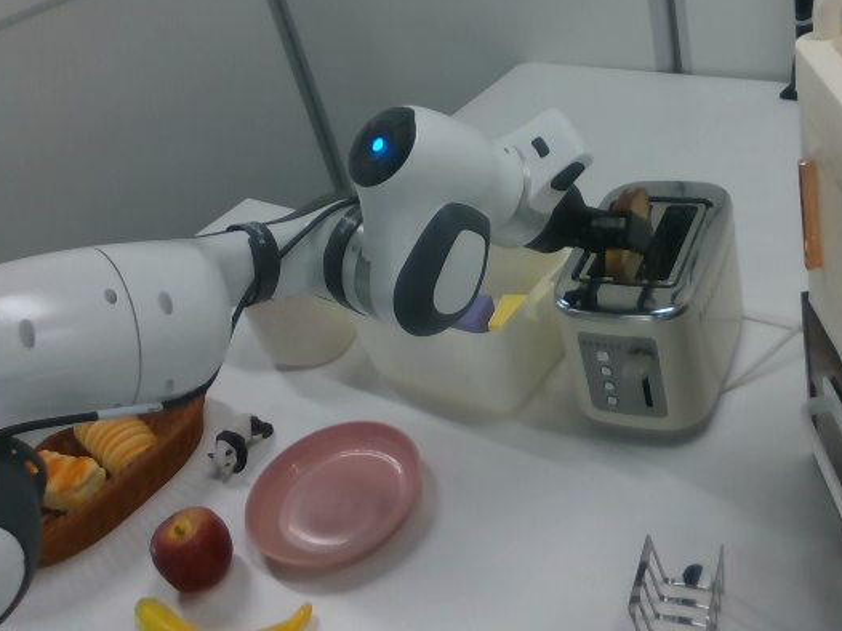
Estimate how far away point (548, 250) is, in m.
0.903
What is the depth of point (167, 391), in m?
0.607
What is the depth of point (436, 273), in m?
0.752
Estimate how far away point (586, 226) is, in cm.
90.4
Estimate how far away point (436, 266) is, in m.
0.750
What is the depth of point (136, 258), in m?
0.604
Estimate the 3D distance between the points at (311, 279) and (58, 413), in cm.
28.0
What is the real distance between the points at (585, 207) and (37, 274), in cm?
48.5
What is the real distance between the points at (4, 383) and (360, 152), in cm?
31.1
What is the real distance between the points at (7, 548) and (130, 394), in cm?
11.8
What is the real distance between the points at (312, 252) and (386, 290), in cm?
9.3
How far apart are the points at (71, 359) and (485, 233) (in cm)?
33.2
